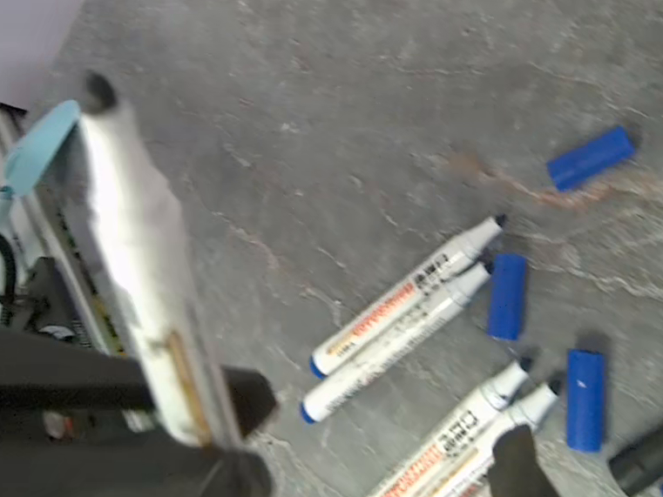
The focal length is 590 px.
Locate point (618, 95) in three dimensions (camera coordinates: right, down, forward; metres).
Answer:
(0.124, -0.062, 0.238)

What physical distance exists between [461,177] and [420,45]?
75 millimetres

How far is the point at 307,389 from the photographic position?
1.088 ft

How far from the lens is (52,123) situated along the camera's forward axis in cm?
54.0

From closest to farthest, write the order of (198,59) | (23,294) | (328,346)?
1. (328,346)
2. (198,59)
3. (23,294)

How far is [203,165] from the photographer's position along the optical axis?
1.347ft

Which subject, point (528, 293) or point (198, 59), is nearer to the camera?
point (528, 293)

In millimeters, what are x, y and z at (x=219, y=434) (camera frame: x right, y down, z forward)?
(-22, 35, 132)

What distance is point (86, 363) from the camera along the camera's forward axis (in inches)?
5.72

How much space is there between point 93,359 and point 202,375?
4.0cm

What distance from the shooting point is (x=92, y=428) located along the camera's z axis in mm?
146

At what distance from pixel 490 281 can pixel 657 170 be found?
84 millimetres

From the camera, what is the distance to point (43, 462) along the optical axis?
4.94 inches

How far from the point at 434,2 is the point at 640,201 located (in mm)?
148

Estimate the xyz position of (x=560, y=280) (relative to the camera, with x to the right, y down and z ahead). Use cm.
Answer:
(9.9, 1.2, 24.9)

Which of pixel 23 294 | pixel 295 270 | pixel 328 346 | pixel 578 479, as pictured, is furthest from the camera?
pixel 23 294

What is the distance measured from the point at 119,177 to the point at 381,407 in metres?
0.232

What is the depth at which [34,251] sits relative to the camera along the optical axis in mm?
536

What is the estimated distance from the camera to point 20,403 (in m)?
0.141

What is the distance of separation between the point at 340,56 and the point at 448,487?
222 millimetres

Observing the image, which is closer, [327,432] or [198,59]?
[327,432]

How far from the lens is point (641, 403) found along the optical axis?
22.6cm

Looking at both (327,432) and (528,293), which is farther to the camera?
(327,432)
